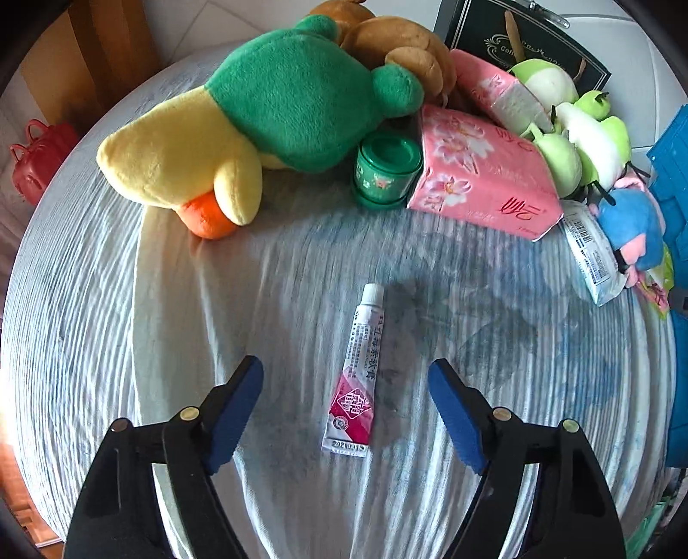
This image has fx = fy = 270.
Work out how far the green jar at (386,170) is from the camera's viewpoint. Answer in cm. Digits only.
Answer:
13.8
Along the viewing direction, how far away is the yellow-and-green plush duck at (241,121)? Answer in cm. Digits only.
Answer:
11.5
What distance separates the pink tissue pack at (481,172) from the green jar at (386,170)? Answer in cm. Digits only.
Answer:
6.1
